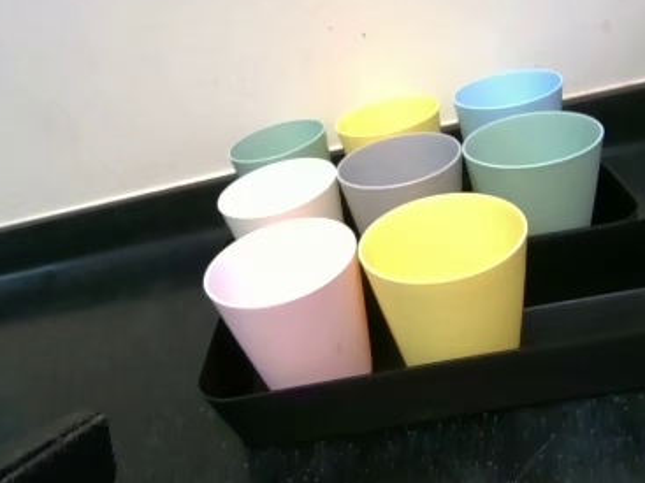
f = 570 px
False or true: from the camera, it is false that the yellow cup seen at (442, 250) is left of the green cup seen at (292, 139)?
=> true
After a horizontal mirror of the image, is the yellow cup seen at (442, 250) found to the right or left of the pink cup seen at (282, 278)?
=> left
Of the statements the yellow cup seen at (442, 250) is nearer or the green cup seen at (292, 139) is nearer, regarding closeness to the lens, which one holds?
=> the yellow cup is nearer
